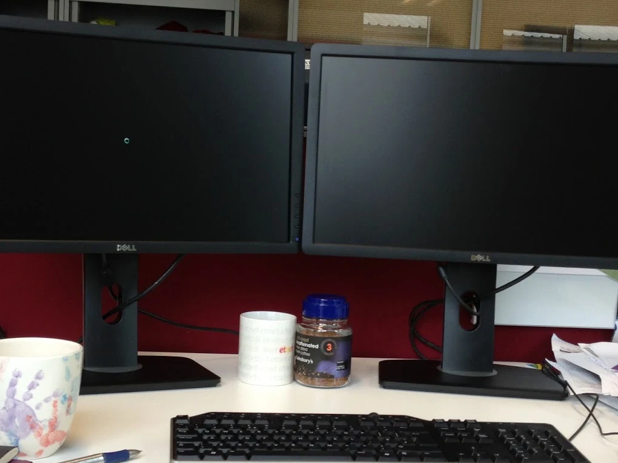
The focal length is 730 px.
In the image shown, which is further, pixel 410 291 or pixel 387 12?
pixel 387 12

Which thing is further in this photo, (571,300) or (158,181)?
(571,300)

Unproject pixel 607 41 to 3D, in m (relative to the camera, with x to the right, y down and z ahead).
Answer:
(1.51, -0.97, 3.75)

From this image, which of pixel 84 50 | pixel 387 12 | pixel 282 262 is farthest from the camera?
pixel 387 12

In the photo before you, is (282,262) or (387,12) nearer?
(282,262)

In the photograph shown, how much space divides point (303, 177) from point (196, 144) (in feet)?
0.58

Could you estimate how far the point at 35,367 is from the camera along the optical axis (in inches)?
27.9

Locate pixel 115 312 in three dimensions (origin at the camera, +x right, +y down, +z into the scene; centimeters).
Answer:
(-29, 12, 108)

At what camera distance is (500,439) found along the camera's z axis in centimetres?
80

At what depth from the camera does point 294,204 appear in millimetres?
1092

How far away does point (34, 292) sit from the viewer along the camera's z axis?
3.94ft

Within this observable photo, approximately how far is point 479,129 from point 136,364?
61 cm

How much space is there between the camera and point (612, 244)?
108 centimetres

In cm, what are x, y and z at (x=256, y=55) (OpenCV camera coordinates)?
(-8, -26, 106)

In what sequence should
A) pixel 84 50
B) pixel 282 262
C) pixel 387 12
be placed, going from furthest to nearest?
pixel 387 12 > pixel 282 262 > pixel 84 50

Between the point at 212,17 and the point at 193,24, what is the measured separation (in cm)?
10

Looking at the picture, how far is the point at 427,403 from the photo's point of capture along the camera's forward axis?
101 cm

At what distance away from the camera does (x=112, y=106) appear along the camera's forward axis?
1010mm

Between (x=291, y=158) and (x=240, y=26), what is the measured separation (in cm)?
262

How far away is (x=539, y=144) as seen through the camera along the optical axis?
1.08 metres

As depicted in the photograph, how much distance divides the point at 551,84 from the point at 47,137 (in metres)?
0.72

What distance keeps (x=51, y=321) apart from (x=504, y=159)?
0.77 metres

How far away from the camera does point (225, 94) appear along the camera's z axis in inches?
41.6
